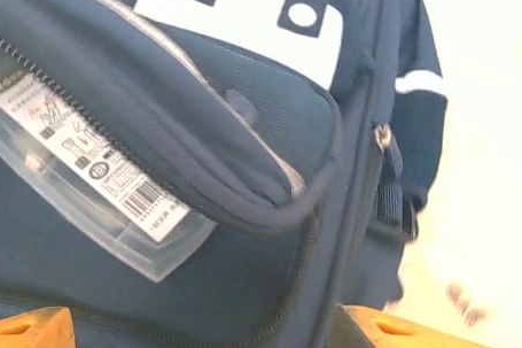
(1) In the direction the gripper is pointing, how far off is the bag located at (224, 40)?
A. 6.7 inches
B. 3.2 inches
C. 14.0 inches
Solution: A
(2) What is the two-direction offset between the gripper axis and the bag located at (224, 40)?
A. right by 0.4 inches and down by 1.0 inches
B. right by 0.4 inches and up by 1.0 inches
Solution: B
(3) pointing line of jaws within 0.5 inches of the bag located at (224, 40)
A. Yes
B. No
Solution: B
